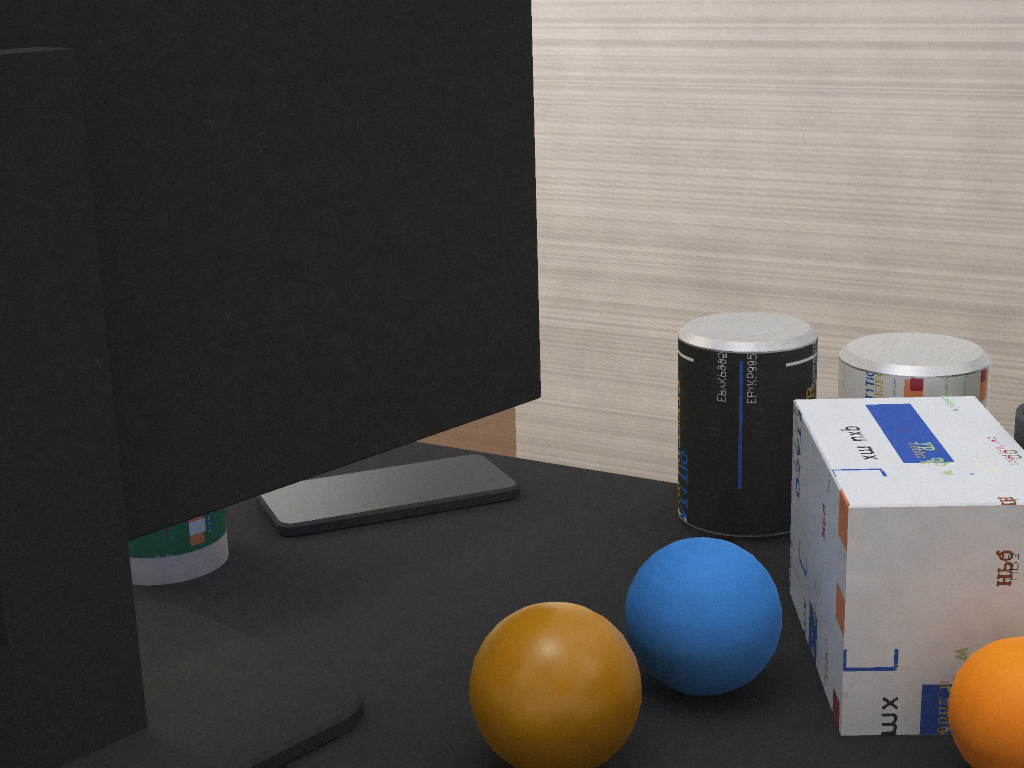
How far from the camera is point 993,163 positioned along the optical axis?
1.095 meters

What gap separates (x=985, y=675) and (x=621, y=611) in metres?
0.214

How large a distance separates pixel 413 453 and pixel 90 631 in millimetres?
401

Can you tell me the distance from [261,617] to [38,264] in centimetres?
25.5

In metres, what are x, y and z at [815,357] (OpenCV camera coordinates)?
(0.160, -0.014, 0.814)

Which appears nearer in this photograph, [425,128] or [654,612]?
[654,612]

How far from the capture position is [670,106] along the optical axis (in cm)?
120.8

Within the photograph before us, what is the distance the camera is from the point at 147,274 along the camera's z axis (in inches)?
24.41

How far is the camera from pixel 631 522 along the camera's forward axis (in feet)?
2.806

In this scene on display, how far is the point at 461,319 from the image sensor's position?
0.761 metres

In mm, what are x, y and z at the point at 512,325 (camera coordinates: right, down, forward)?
(0, -30, 790)

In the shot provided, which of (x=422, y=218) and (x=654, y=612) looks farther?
(x=422, y=218)

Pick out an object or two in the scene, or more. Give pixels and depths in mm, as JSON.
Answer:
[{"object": "box", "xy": [903, 551], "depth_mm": 598}]

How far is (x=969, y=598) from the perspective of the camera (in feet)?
1.978

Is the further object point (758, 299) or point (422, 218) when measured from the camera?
point (758, 299)

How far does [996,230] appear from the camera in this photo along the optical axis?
1106 mm

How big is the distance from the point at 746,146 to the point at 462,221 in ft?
1.614

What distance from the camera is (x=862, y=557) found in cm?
59.9
